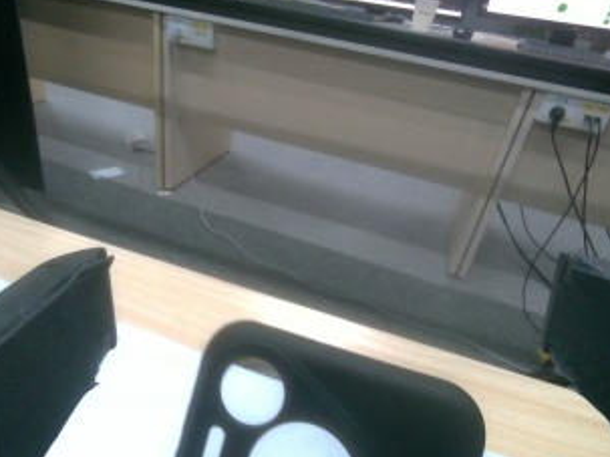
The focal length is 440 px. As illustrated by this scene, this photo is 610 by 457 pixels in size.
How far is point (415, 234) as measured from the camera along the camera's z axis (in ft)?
5.950

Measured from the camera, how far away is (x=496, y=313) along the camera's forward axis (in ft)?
4.843

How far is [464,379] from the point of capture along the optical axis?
0.329 metres

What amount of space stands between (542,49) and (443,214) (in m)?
0.722

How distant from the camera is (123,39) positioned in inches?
58.58

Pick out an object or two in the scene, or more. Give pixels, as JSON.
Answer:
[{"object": "case", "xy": [333, 417]}]

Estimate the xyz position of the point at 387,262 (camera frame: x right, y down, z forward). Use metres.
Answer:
(0.298, 0.125, 1.606)

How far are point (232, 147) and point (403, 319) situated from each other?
3.915 ft

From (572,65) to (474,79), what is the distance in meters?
0.440

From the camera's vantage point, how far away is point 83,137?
6.830 feet

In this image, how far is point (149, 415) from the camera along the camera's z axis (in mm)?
247

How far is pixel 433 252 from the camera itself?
1.723m

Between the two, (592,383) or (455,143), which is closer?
(592,383)

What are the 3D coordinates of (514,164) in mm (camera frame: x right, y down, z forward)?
(648, -200, 1384)

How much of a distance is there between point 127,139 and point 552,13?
1.817 m

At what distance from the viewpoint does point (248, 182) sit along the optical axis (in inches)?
77.39

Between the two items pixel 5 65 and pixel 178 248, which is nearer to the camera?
pixel 5 65

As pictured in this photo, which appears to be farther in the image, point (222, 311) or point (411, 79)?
point (411, 79)
